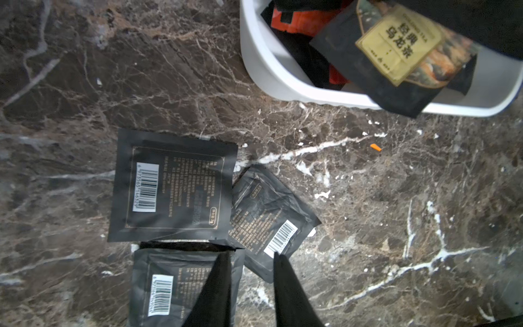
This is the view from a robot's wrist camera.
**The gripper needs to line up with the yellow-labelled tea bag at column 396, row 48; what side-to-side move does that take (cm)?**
My estimate is 9.1 centimetres right.

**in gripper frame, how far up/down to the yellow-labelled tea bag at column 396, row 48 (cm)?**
You'd move 9.4 centimetres up.

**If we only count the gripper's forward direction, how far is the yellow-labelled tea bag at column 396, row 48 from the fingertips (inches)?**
2.9 inches.

